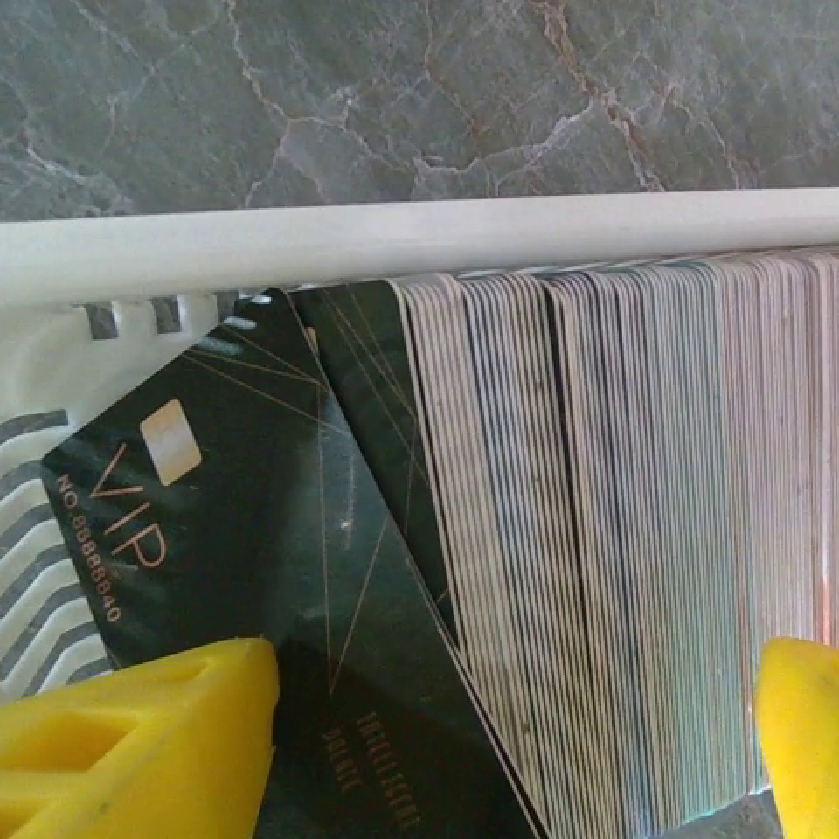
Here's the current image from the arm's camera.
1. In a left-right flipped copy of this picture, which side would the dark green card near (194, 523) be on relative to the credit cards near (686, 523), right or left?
right
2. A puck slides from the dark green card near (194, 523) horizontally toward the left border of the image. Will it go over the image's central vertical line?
no
